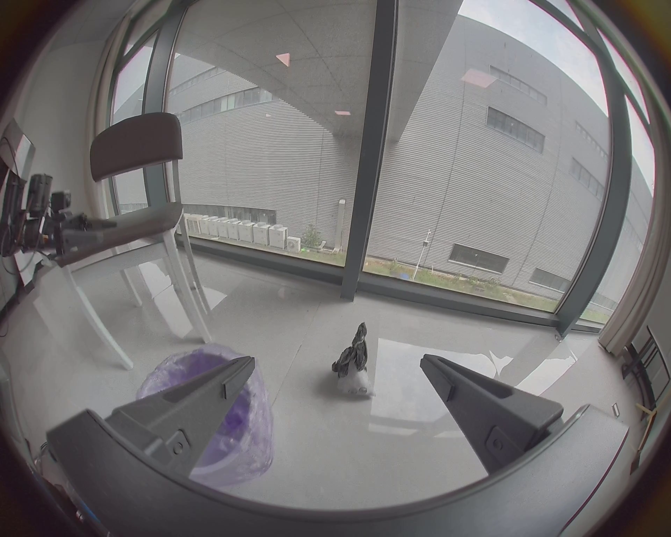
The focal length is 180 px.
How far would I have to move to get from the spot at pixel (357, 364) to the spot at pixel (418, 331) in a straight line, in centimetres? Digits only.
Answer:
38.6
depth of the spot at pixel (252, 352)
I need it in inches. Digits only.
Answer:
21.9
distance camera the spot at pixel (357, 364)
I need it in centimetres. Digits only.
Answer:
42.8
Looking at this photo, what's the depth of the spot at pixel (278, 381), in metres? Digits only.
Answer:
0.484
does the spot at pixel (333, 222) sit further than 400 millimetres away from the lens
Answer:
Yep
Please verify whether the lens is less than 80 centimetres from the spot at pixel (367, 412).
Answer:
Yep
